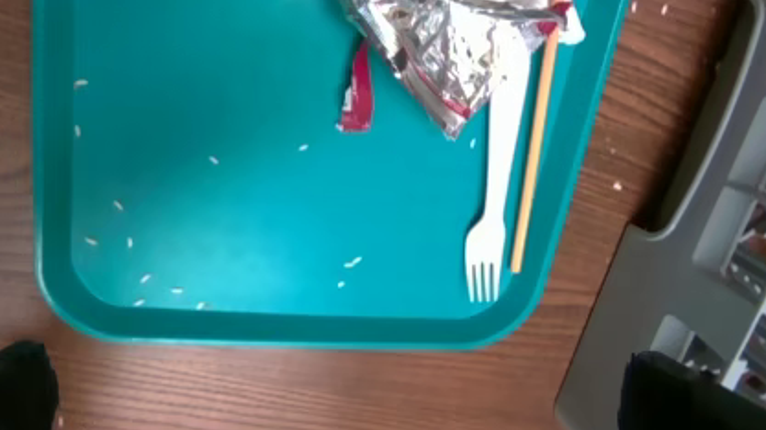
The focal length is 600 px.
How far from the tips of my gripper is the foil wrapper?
The gap is 9.1 inches.
